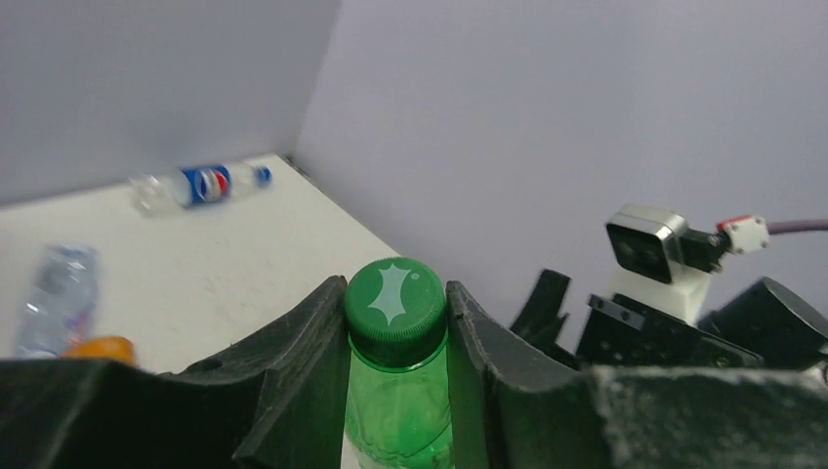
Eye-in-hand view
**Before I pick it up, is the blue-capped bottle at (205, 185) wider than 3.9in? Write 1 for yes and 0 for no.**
0

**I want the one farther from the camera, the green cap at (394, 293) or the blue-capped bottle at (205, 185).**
the blue-capped bottle

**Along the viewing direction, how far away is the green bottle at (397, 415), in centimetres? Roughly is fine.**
14cm

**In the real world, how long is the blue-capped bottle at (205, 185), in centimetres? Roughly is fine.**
22cm

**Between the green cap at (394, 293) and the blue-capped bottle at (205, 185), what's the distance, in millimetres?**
641mm

